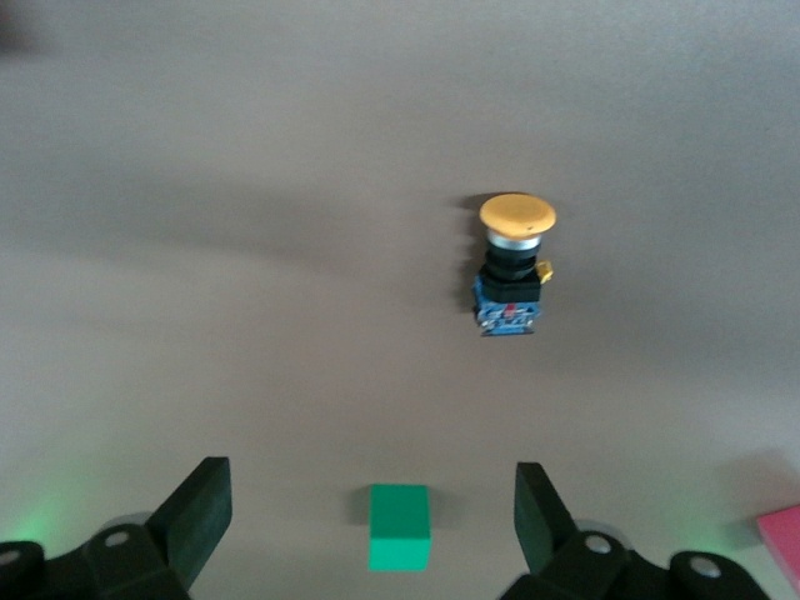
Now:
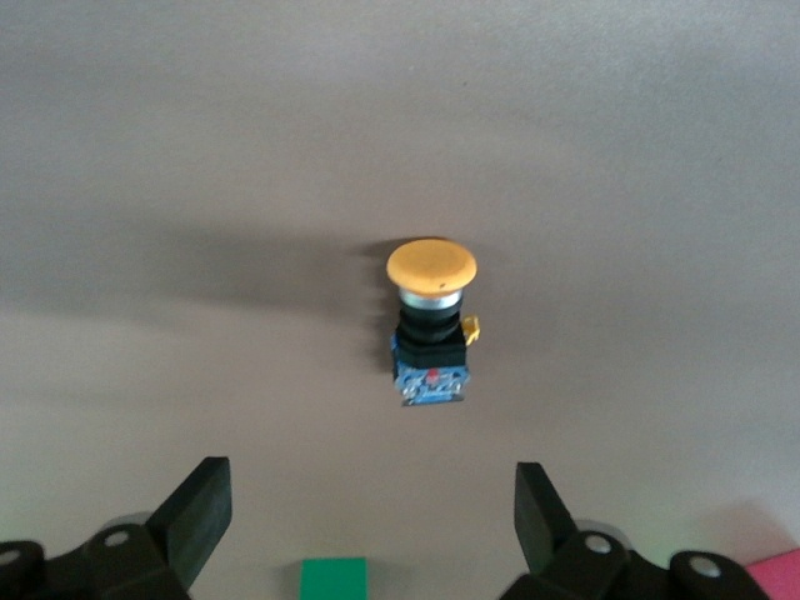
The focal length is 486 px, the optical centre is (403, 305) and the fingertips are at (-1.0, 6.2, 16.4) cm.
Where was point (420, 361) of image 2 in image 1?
[501, 296]
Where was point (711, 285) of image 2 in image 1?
[753, 243]
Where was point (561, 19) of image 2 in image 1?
[640, 8]
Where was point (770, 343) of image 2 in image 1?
out of view
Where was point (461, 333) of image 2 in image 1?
[536, 274]
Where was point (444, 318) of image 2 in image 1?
[525, 258]
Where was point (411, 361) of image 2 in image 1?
[493, 296]
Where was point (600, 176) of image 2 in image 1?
[662, 142]
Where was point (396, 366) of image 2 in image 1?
[479, 302]
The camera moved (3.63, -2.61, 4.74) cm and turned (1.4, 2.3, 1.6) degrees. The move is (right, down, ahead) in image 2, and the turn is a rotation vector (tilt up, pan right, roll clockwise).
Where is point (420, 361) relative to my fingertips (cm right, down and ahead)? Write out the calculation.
Match in image 1: (501, 296)
Lens distortion: small
With the camera's turn undone = (501, 296) rotated by (-1.4, -2.3, -1.6) degrees = (481, 305)
Parallax in x = 481 - 420 = 61 px
Pixels from centre = 481 - 403 = 78 px
Depth = (focal length · move right - pixels from centre · move ahead) / parallax = (486 · 3.63 - 78 · 4.74) / 61 = (1764.18 - 369.72) / 61 = 1394.46 / 61 = 22.9 cm
Right of the camera = (x - centre x) · depth / focal length = (420 - 403) · 22.9 / 486 = 0.8 cm
Down from the camera = (y - centre y) · depth / focal length = (361 - 305) · 22.9 / 486 = 2.6 cm
From the fingertips = (right, down, depth) - fingertips = (0.8, 2.6, 22.9) - (-1.0, 6.2, 16.4) = (1.8, -3.6, 6.5) cm
Between the fingers? no
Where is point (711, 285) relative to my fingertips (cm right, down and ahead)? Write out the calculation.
Match in image 1: (753, 243)
Lens distortion: small
With the camera's turn undone = (753, 243) rotated by (-1.4, -2.3, -1.6) degrees = (722, 247)
Parallax in y = 247 - 285 = -38 px
Pixels from centre = 247 - 305 = -58 px
Depth = (focal length · move down - pixels from centre · move ahead) / parallax = (486 · (-2.61) - (-58) · 4.74) / (-38) = (-1268.46 - (-274.92)) / (-38) = -993.54 / (-38) = 26.1 cm
Right of the camera ≈ 16.7 cm
Down from the camera ≈ -1.1 cm
From the fingertips = (right, down, depth) - fingertips = (16.7, -1.1, 26.1) - (-1.0, 6.2, 16.4) = (17.7, -7.3, 9.7) cm
Between the fingers? no
